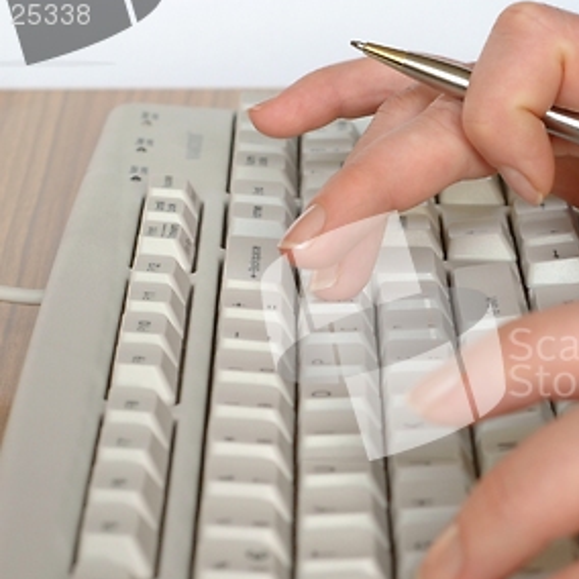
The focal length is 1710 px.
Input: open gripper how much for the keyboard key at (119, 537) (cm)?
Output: Best guess: 1.5 centimetres.
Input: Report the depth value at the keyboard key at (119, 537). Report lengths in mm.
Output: The keyboard key at (119, 537) sits about 323 millimetres away.
